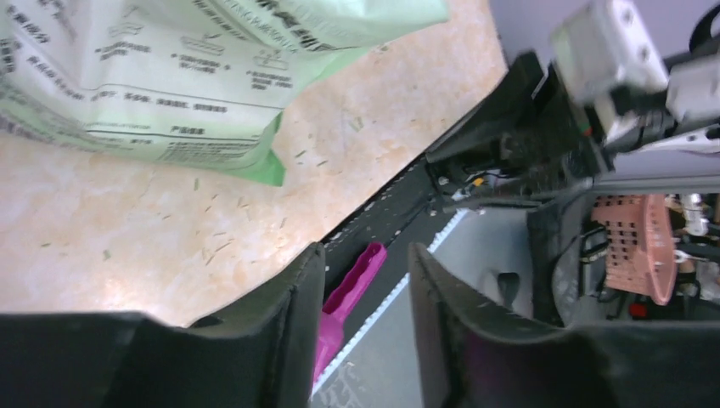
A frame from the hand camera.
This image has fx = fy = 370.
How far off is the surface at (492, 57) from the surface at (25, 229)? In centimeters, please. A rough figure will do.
Approximately 70 centimeters.

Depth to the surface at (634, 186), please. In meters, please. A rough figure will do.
Approximately 0.75 meters.

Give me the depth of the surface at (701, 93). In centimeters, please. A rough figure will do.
Approximately 21 centimeters.

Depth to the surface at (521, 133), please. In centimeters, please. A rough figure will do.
Approximately 28 centimeters.

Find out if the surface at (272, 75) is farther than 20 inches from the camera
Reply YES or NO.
NO.

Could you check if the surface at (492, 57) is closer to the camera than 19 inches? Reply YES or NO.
NO.

